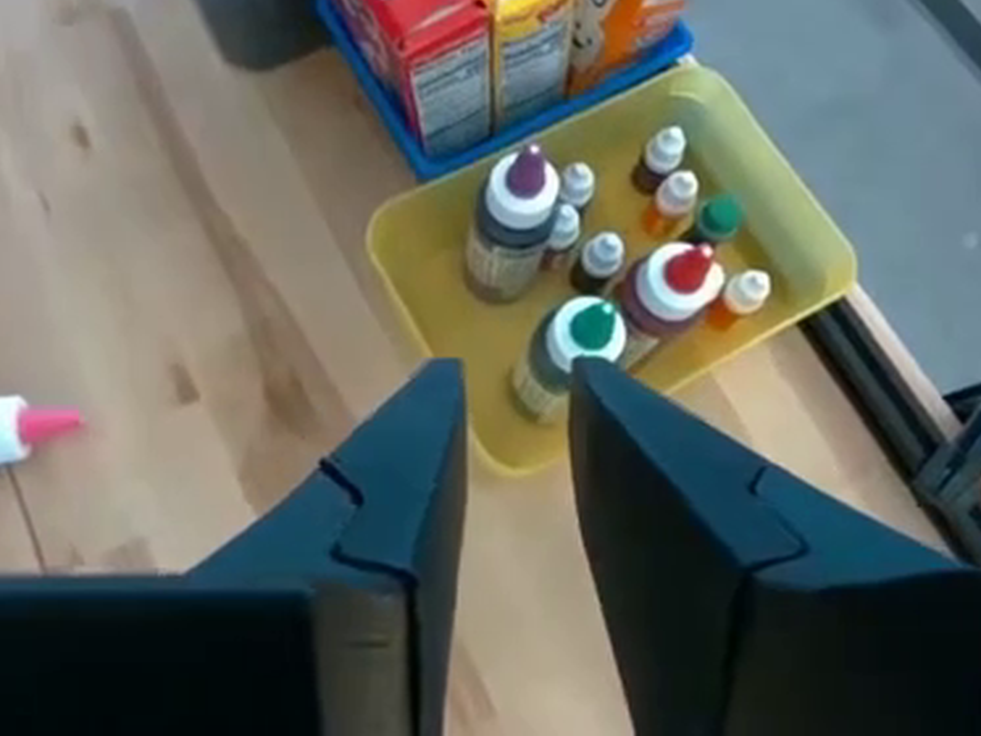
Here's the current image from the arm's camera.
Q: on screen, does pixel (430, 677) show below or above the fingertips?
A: below
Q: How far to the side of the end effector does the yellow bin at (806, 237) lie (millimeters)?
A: right by 150 millimeters
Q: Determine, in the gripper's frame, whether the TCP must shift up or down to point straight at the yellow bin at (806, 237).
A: down
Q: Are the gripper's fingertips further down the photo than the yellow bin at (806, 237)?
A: yes
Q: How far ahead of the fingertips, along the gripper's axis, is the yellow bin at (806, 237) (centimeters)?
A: approx. 27.0 centimeters
